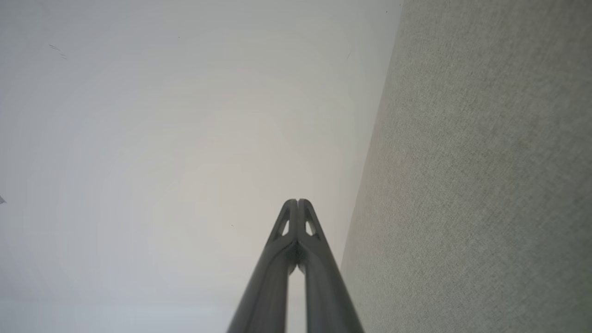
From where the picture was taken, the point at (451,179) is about 15 centimeters away.
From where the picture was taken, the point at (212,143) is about 57 centimeters away.
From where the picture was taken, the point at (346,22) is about 46 centimeters away.
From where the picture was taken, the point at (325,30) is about 46 centimeters away.
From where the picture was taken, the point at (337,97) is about 53 centimeters away.
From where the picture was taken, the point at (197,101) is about 52 centimeters away.
